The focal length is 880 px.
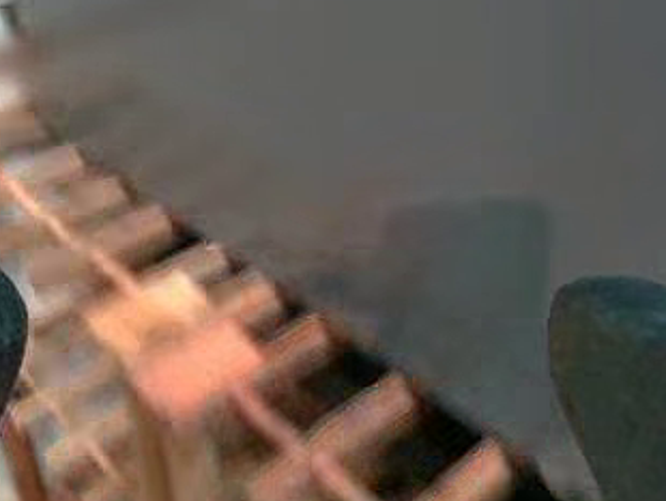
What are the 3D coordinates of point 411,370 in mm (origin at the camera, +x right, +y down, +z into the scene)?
(29, 47, 353)

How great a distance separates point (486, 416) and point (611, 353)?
0.801ft

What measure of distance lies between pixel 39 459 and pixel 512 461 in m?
0.456

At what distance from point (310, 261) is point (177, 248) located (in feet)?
0.330

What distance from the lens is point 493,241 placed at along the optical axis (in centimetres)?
28.8

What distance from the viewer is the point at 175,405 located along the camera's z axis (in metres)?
0.342

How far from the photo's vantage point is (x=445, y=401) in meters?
0.347

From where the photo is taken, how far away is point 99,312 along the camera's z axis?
0.380 metres

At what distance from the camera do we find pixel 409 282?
12.98 inches

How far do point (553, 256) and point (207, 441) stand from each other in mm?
171

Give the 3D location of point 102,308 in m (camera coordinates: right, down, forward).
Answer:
(-0.103, 0.026, 0.381)

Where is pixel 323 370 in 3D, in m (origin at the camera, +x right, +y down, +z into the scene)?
(-0.006, 0.052, 0.382)

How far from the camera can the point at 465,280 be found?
307 mm

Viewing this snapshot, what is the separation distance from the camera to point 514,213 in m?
0.275

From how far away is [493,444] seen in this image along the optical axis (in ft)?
1.107

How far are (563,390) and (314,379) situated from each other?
0.277 meters

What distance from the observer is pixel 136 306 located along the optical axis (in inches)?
15.06
